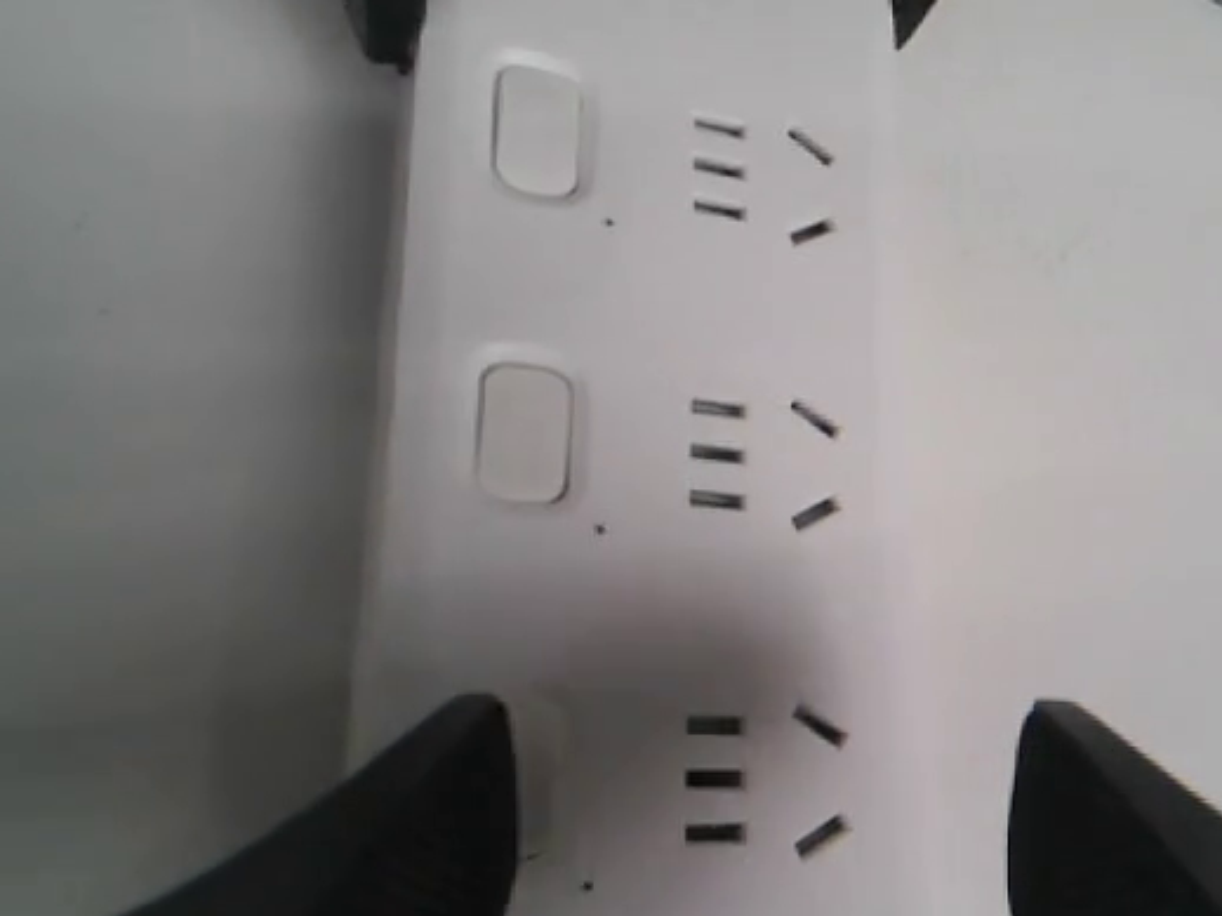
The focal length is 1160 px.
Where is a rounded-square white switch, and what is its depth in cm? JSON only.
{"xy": [526, 399], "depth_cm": 14.0}
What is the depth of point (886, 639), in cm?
15.1
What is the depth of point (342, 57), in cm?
17.1
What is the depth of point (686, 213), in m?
0.15
